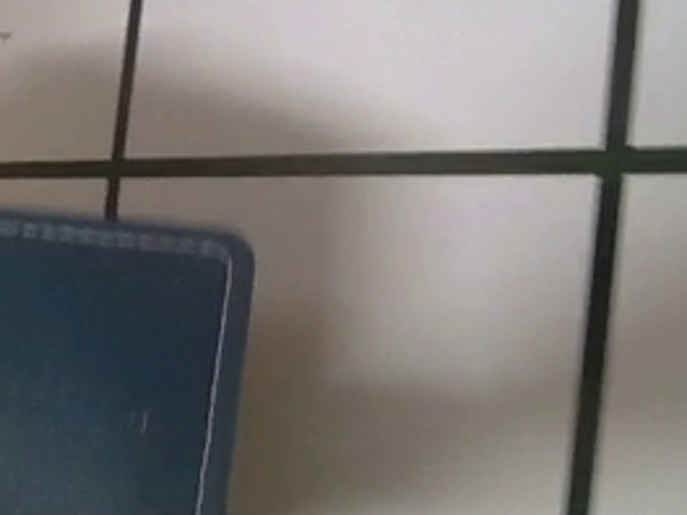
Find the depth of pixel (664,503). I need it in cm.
14.2 centimetres.
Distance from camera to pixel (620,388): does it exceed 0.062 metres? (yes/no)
Yes.
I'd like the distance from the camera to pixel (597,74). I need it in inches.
6.1 inches.
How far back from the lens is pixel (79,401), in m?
0.140 metres.
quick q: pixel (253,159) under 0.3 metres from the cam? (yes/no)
Yes.
